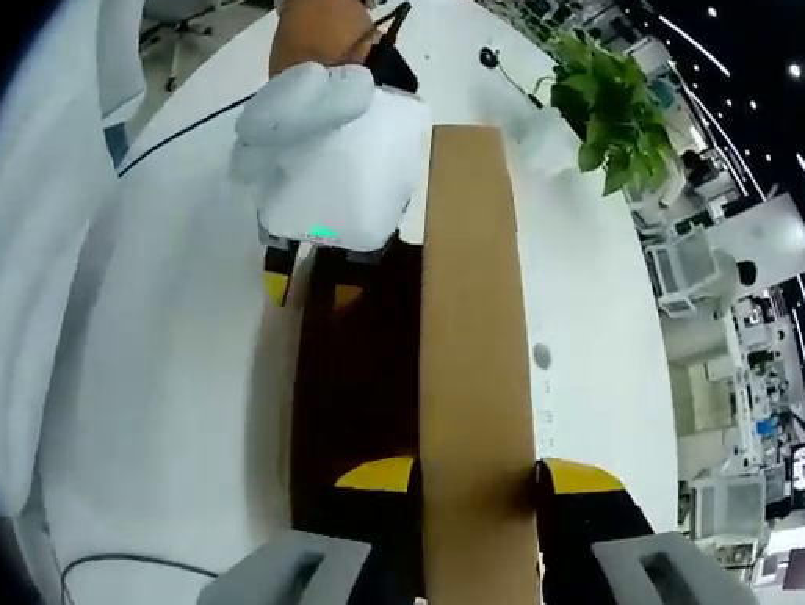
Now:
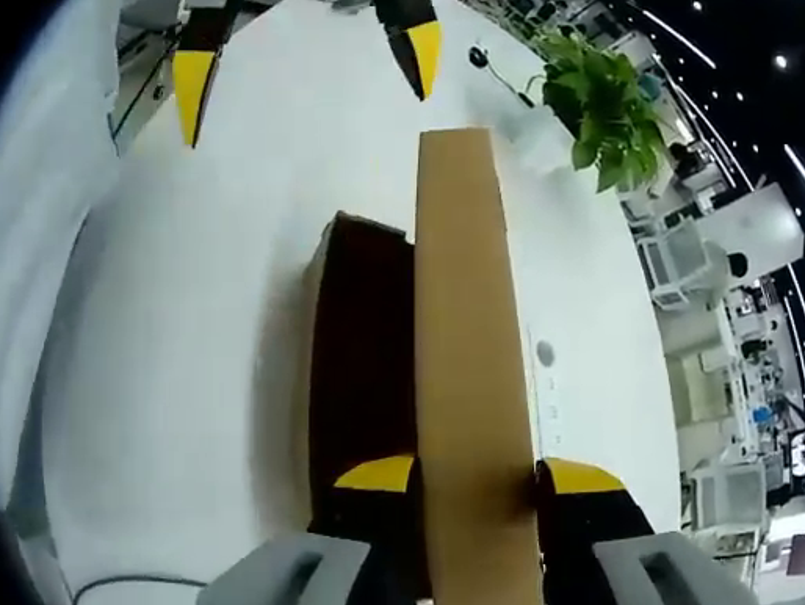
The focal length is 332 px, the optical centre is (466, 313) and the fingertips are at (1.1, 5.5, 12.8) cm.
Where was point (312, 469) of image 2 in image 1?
[293, 468]
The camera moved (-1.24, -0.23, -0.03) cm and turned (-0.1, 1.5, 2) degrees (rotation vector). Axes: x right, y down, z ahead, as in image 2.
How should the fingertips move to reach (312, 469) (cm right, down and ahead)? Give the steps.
In image 1: (293, 468)
Lens distortion: too large to triangulate
Depth ≈ 15.9 cm
Right of the camera ≈ -8.8 cm
Down from the camera ≈ 8.9 cm
From the fingertips = (right, down, depth) - fingertips = (-8.8, 8.9, 15.9) - (1.1, 5.5, 12.8) = (-9.9, 3.4, 3.1) cm
Between the fingers? no
